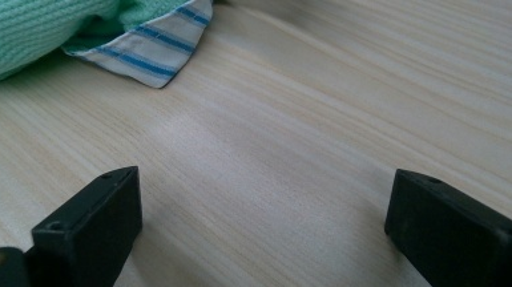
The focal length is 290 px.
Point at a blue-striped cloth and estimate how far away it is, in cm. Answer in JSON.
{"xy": [148, 53], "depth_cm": 13.0}
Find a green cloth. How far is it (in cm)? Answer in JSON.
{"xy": [8, 31], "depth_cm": 11.3}
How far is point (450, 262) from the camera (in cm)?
6.7
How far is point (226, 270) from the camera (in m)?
0.096
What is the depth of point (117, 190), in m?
0.067
